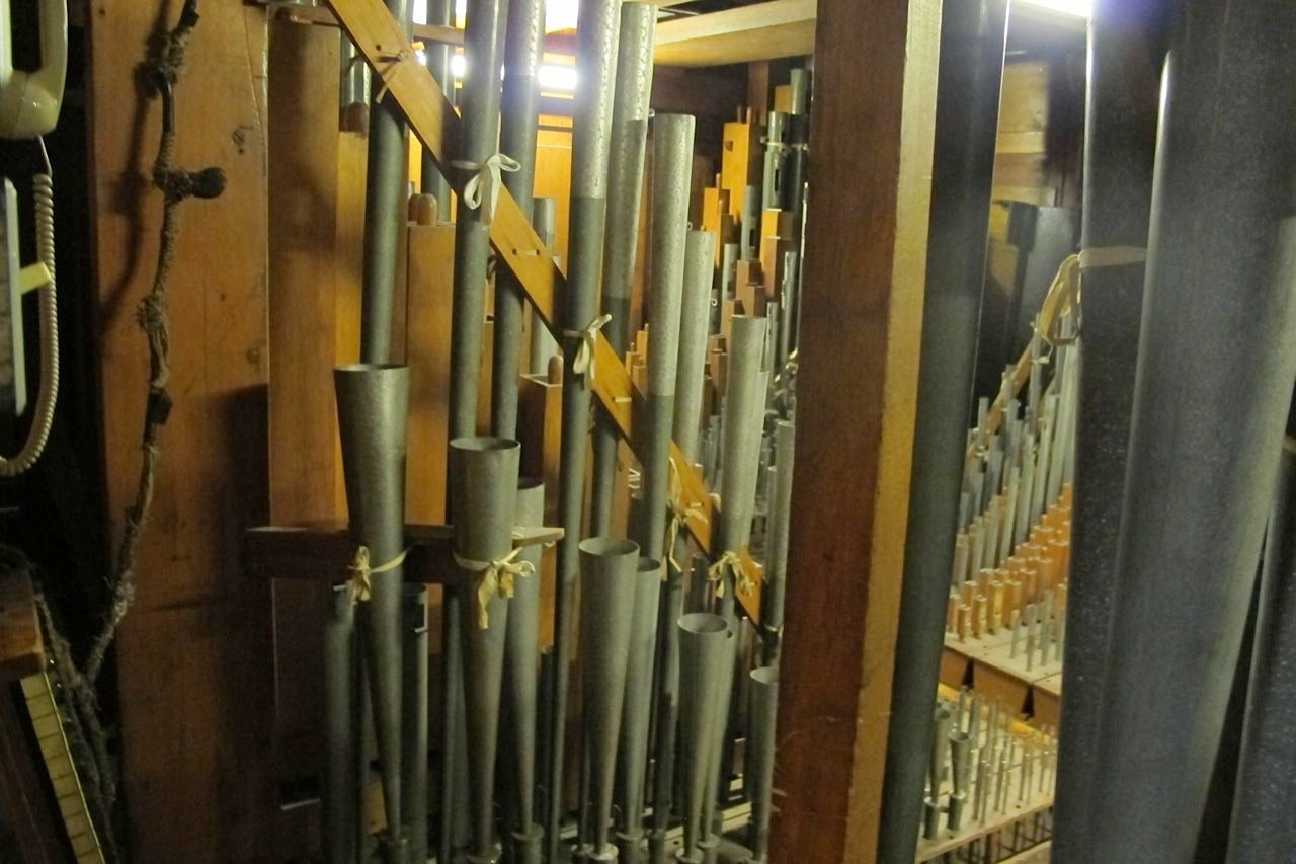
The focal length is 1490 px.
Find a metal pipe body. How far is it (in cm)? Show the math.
Position in the image: (384, 546)
Edge pixels: (365, 364), (396, 858)
Size in the image = √((396 - 365)² + (858 - 364)²) = 495 px
True size ≈ 78.0 cm
Depth = focal length × true size / size in the image = 1490 × 78.0 / 495 = 234.8 cm
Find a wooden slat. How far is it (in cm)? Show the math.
Position in the image: (340, 550)
Edge pixels: (244, 553), (560, 537)
Size in the image = √((560 - 244)² + (553 - 537)²) = 316 px
True size ≈ 51.2 cm
Depth = focal length × true size / size in the image = 1490 × 51.2 / 316 = 241.4 cm
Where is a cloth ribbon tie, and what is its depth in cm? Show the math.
Position in the image: (678, 516)
Edge pixels: (665, 580), (674, 458)
Size in the image = √((674 - 665)² + (580 - 458)²) = 122 px
True size ≈ 21.9 cm
Depth = focal length × true size / size in the image = 1490 × 21.9 / 122 = 267.5 cm
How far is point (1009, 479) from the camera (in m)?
3.79
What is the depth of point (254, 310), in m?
2.42
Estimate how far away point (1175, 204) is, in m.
1.35
